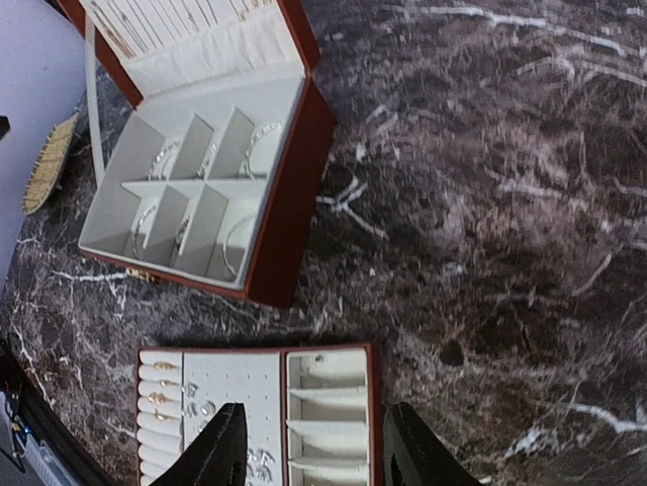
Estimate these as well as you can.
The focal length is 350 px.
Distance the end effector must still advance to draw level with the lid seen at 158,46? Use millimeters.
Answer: 269 mm from the fingertips.
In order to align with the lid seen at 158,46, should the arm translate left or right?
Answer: I'd say left.
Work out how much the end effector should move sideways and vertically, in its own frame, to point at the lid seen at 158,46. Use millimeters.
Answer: Shift 153 mm left and 141 mm up.
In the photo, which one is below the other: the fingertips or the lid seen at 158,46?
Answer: In the photo, the fingertips are below the lid seen at 158,46.
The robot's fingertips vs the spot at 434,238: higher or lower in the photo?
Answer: The robot's fingertips are lower in the photo.
